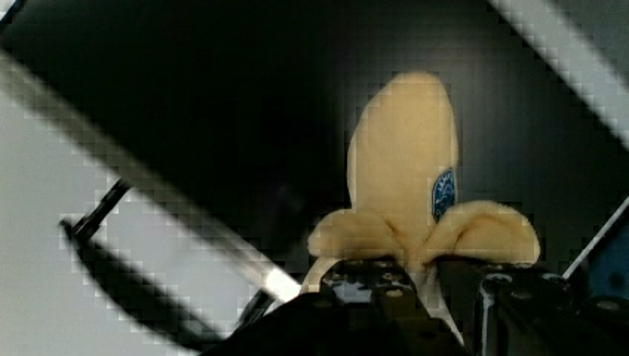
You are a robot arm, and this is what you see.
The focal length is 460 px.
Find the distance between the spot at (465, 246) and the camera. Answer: Looks like 5.8 in.
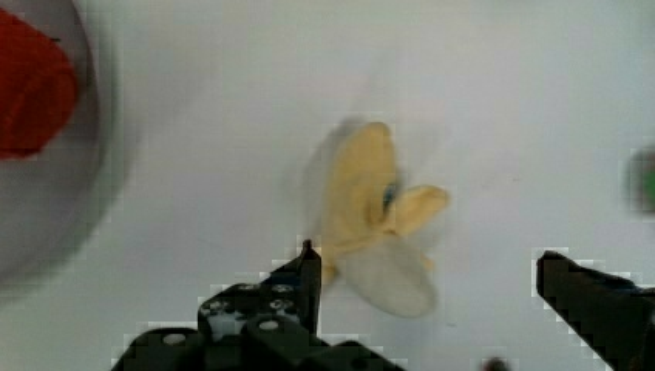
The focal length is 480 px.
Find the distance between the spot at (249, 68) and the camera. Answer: Looks like 11.5 in.
